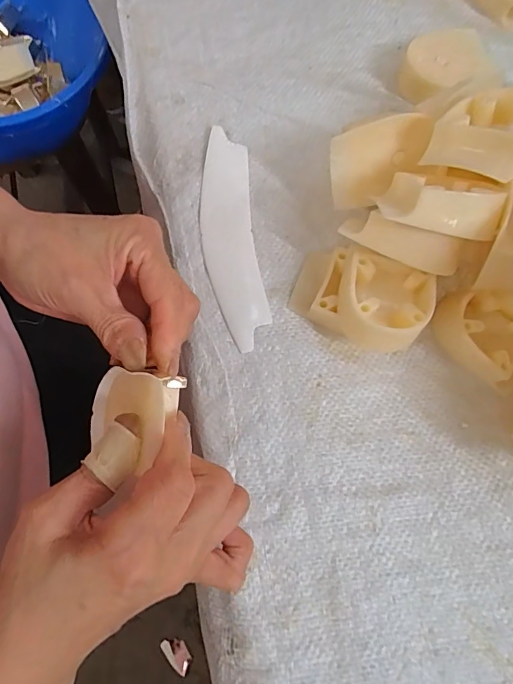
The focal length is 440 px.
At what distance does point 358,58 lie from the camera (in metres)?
0.34

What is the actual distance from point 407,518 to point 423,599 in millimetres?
41

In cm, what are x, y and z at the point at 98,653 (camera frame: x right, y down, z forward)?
(-32.1, 61.8, 84.9)

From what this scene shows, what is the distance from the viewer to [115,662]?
84.4 centimetres

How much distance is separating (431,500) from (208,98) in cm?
30.1

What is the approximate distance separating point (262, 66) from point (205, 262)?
16.1 cm

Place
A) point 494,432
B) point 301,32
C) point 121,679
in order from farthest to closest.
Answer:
point 121,679 > point 301,32 > point 494,432

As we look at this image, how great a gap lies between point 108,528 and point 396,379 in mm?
191

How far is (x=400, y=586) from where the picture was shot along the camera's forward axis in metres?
0.26

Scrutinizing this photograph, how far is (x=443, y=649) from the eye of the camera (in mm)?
252

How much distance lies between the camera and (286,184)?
1.003 feet

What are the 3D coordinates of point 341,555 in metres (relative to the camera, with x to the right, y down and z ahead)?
(0.044, 0.118, 0.255)

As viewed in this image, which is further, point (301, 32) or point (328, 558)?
point (301, 32)

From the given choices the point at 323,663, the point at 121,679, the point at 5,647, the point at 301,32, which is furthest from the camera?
the point at 121,679

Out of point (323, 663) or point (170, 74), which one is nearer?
point (323, 663)

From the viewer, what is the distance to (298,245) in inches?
11.72

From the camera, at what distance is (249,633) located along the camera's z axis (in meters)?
0.24

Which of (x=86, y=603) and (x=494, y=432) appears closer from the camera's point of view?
(x=86, y=603)

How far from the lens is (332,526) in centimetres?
25.8

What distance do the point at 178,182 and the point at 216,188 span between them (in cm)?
2.7

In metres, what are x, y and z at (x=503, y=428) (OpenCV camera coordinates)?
(0.142, 0.050, 0.286)

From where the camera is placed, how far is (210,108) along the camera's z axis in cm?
30.7

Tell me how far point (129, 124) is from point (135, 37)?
0.07m
